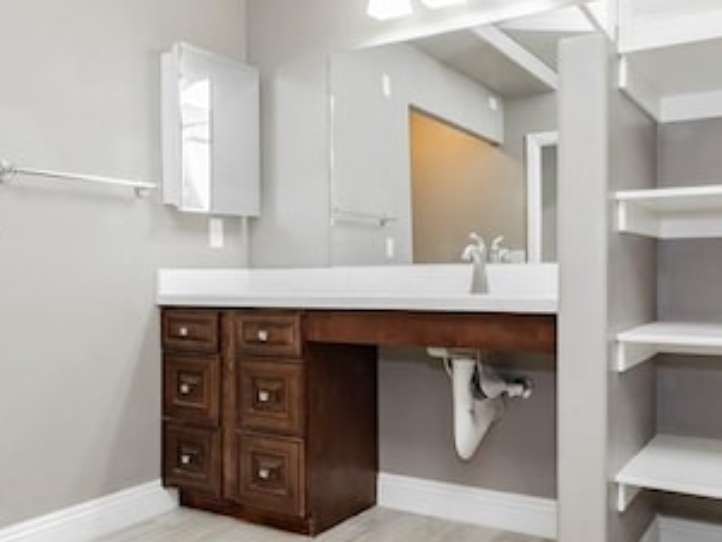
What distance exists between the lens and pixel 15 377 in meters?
2.29

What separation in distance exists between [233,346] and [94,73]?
1075 mm

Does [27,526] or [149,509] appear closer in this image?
[27,526]

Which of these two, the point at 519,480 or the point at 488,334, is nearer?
the point at 488,334

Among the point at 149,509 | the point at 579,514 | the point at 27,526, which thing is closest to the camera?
the point at 579,514

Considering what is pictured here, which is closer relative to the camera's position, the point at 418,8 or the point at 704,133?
the point at 704,133

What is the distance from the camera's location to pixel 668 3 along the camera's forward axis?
2133 mm

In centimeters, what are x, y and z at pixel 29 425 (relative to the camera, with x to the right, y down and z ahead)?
(-106, 50, 233)

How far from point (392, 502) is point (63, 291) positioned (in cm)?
147

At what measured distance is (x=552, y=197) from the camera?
2.45m

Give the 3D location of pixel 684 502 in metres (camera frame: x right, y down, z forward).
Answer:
(1.01, 0.73, 2.36)

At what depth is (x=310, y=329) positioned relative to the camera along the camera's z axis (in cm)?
248

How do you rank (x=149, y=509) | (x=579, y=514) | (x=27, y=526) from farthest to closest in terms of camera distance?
(x=149, y=509)
(x=27, y=526)
(x=579, y=514)

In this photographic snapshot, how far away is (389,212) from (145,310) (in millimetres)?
1000

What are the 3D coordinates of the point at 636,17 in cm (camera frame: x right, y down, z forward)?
(78, -71, 217)

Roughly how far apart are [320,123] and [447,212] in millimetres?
704

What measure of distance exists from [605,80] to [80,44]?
1742 mm

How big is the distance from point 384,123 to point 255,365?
1055 millimetres

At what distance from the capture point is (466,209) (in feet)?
8.81

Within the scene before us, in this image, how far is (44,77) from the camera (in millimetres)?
2411

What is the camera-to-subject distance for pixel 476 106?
104 inches

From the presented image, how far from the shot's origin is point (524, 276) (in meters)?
2.57

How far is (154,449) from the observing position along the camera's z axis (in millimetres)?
2798
